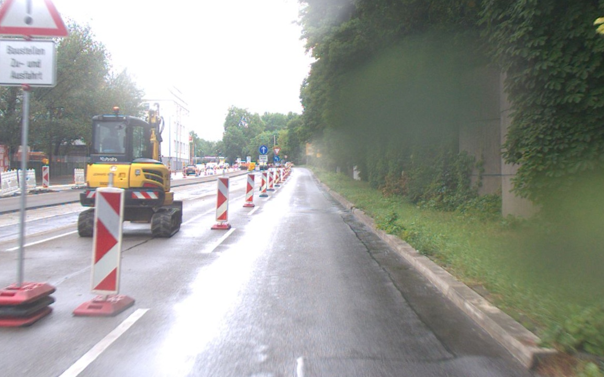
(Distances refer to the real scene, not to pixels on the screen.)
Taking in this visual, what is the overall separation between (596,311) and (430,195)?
2053cm

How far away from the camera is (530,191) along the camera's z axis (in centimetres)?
1741

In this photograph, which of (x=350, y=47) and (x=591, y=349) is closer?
(x=591, y=349)

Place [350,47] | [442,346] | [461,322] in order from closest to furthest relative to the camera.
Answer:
[442,346] < [461,322] < [350,47]

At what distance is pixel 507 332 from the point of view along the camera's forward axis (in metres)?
7.57

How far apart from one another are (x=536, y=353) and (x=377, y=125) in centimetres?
4161

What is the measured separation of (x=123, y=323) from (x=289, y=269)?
176 inches

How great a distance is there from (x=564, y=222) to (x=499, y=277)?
8098 millimetres

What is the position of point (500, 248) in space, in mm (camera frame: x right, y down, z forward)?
(2988, 860, 12694)

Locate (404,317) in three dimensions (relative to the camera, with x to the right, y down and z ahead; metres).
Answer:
(1.08, 1.29, 8.82)

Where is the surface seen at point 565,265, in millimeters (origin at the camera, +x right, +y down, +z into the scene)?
(3338, 935, 10662)

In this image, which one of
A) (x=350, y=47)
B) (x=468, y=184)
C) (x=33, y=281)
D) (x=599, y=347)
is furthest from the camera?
(x=350, y=47)

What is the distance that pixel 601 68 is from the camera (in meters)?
15.8

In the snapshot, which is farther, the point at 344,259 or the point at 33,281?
the point at 344,259

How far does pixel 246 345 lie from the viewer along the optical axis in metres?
7.29

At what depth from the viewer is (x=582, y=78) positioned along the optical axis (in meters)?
16.0

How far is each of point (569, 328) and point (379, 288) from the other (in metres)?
4.19

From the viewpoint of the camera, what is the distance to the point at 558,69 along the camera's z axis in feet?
52.5

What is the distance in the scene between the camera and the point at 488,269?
34.2ft

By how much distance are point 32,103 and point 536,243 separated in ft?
230

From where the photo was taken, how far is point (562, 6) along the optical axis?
16.6 m

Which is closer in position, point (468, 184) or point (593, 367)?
point (593, 367)

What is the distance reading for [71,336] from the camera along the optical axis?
7.83 meters
